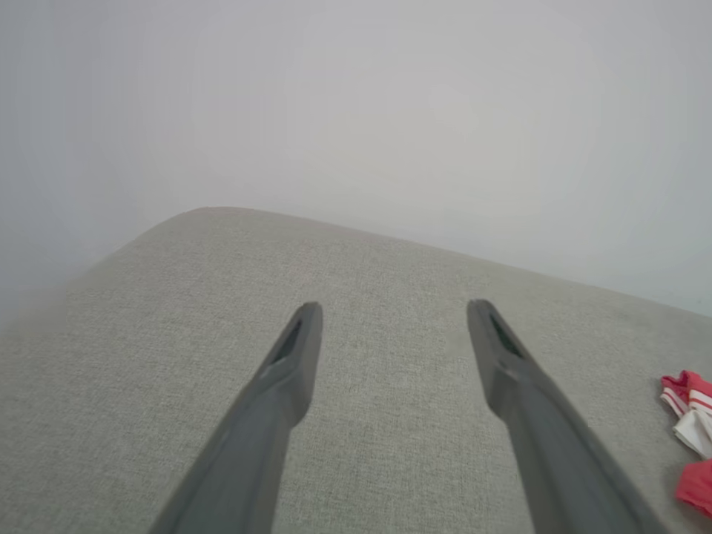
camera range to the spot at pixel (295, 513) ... 19.2 cm
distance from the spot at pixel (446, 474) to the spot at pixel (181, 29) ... 62.5 cm
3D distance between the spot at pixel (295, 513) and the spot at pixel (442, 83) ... 52.9 cm
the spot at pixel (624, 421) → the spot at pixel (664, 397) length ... 5.8 cm
